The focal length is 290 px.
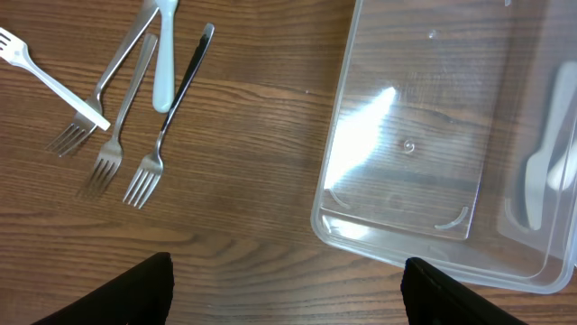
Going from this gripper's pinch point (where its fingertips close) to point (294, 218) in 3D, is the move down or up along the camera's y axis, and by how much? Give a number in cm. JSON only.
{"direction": "down", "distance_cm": 2.2}

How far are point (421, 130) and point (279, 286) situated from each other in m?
0.217

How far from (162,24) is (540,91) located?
0.401 meters

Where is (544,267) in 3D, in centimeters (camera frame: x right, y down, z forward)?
(18.7, 7.7, 21.3)

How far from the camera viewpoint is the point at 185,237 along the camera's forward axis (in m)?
0.299

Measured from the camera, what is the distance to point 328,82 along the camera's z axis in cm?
30.4

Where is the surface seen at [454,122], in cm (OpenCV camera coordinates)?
(17.1, -4.2, 30.2)

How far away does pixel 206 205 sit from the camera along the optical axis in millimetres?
300

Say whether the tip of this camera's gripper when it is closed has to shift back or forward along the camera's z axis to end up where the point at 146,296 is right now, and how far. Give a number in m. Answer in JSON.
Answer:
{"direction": "back", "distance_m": 0.017}

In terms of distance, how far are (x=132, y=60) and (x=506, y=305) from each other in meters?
0.461

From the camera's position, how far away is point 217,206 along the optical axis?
30.0 centimetres

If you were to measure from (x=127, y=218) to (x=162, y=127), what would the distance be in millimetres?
100

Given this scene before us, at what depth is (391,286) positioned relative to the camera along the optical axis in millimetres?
297

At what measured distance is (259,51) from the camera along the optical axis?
305 mm

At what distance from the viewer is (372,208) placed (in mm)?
299

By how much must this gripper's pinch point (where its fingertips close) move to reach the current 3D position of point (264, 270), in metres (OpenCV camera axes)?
(-0.024, 0.075, 0.202)

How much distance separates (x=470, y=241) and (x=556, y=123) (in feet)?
0.501

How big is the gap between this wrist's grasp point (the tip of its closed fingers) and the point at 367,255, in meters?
0.126

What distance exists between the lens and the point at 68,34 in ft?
1.006

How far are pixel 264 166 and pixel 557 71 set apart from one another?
32.1 cm

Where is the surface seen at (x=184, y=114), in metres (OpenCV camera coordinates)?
(-0.109, -0.051, 0.303)

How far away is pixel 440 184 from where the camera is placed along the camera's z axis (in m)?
0.300
